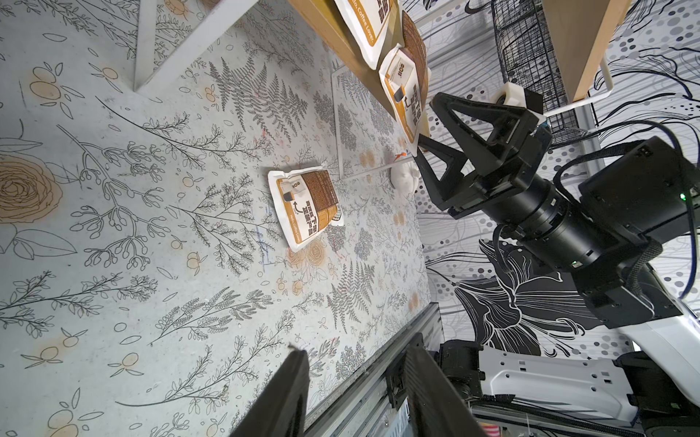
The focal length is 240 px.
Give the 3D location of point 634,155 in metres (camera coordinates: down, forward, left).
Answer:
(-0.049, 0.198, -0.226)

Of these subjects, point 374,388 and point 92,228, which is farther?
point 374,388

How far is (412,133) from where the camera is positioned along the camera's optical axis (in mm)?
261

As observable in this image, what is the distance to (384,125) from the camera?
2.207 feet

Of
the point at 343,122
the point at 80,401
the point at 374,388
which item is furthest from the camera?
the point at 343,122

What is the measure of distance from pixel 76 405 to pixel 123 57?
23.7 cm

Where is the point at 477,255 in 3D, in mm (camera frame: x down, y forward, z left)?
(103, 762, -379)

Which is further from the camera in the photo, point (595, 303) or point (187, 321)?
point (595, 303)

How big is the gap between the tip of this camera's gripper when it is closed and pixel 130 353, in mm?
182

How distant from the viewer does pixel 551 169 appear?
0.67m

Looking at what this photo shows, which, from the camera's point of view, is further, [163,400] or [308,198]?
[308,198]

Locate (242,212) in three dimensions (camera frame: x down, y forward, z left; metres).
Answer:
(-0.008, 0.268, 0.121)

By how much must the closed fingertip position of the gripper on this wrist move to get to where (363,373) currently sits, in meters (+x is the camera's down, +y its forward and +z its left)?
(0.182, 0.304, -0.014)

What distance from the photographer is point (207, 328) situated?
0.22 meters

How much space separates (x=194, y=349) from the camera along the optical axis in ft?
0.68

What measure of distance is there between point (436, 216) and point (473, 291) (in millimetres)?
247

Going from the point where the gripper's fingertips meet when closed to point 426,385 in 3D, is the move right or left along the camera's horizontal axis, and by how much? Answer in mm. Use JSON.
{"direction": "right", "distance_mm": 20}

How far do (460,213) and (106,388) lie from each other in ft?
1.04

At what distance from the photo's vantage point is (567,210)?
228 mm

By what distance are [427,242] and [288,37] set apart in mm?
664

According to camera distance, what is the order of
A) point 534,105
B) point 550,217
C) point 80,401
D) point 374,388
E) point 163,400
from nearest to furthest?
point 80,401 → point 163,400 → point 550,217 → point 534,105 → point 374,388

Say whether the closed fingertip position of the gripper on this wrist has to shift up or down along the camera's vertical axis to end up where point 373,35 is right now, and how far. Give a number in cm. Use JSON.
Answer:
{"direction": "up", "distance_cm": 17.9}

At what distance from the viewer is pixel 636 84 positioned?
22.82 inches

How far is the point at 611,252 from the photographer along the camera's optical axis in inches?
9.00

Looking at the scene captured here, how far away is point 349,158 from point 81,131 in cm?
36.3

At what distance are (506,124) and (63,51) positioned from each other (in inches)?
13.41

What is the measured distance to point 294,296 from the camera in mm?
309
